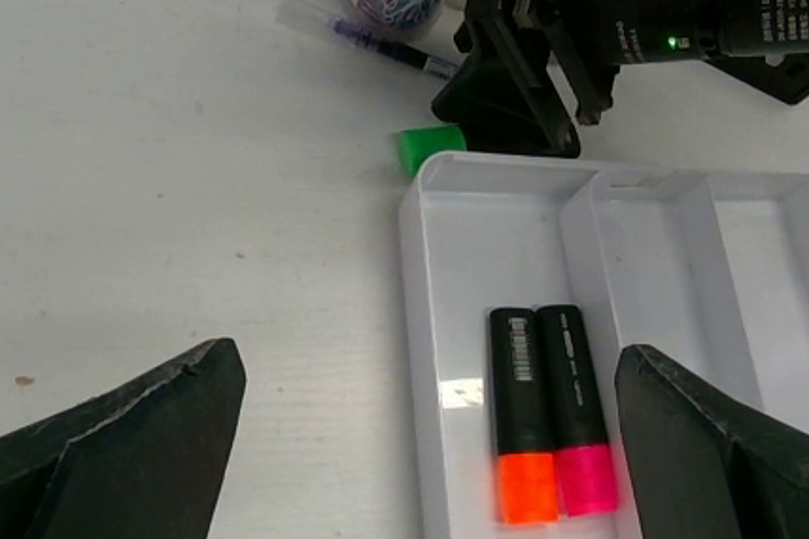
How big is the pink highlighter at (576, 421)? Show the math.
Real span ≈ 10.2 cm
Edge pixels: (559, 306), (591, 512)
Apparent span = sqrt((591 - 559)^2 + (512 - 306)^2) = 208 px
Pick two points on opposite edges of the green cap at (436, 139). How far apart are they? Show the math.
Real span ≈ 3.5 cm
Edge pixels: (401, 158), (458, 129)
Apparent span = sqrt((458 - 401)^2 + (158 - 129)^2) = 64 px
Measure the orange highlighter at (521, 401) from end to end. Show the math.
Real span ≈ 10.4 cm
Edge pixels: (516, 310), (529, 525)
Apparent span = sqrt((529 - 516)^2 + (525 - 310)^2) = 215 px
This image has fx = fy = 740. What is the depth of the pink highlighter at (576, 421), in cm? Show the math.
Distance from the camera = focal length * real span / apparent span = 740 * 10.2 / 208 = 36.3 cm
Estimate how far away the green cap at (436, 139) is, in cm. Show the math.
Distance from the camera = focal length * real span / apparent span = 740 * 3.5 / 64 = 40.5 cm
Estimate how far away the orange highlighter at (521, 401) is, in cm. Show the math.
Distance from the camera = focal length * real span / apparent span = 740 * 10.4 / 215 = 35.8 cm
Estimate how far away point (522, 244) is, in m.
0.405
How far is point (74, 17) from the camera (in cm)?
36.8
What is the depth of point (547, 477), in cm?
35.1
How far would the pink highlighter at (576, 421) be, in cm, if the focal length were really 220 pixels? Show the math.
Distance from the camera = focal length * real span / apparent span = 220 * 10.2 / 208 = 10.8 cm
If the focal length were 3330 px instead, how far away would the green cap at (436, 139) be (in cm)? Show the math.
Distance from the camera = focal length * real span / apparent span = 3330 * 3.5 / 64 = 182.1 cm
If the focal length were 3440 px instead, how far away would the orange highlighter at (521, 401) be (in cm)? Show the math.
Distance from the camera = focal length * real span / apparent span = 3440 * 10.4 / 215 = 166.4 cm
